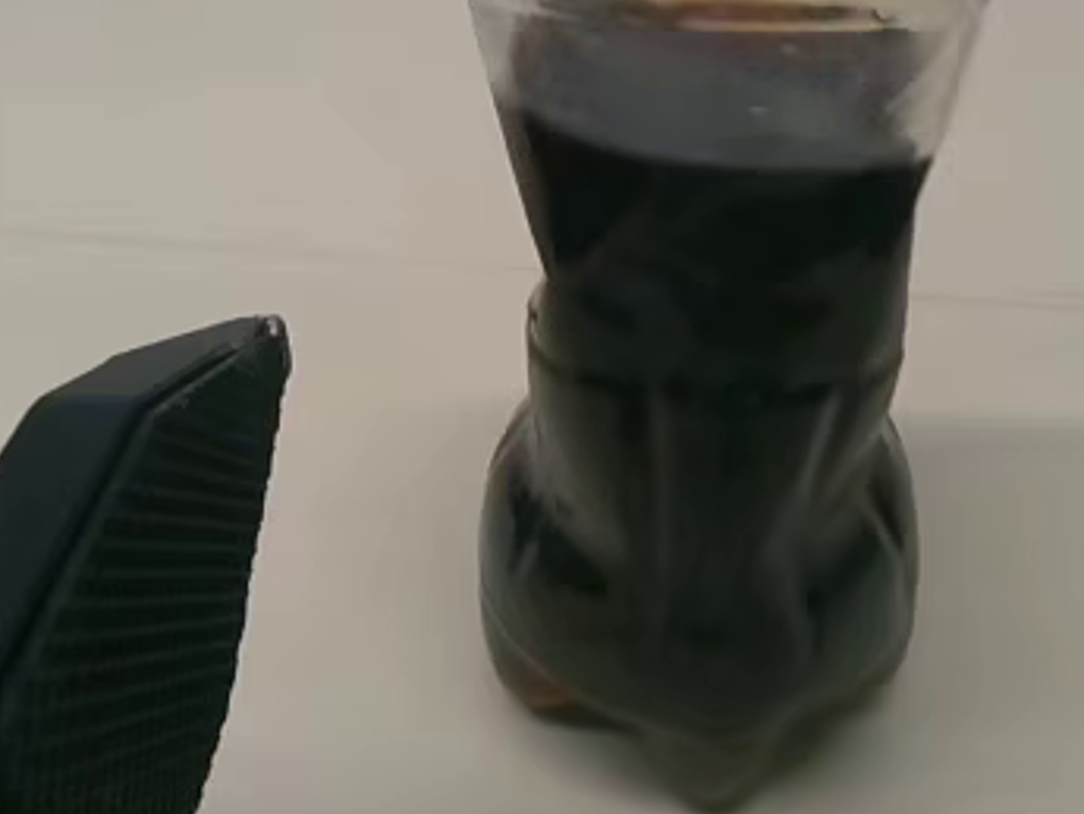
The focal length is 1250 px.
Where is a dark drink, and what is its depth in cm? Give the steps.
Location: (771, 608)
Opposite edges: (531, 398), (886, 410)
Apparent size = √((886 - 531)² + (410 - 398)²) = 355 px
True size ≈ 4.2 cm
Depth = focal length · true size / apparent size = 1250 · 4.2 / 355 = 14.8 cm
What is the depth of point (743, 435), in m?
0.14
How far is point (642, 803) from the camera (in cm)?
15.8
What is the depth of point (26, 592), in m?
0.06
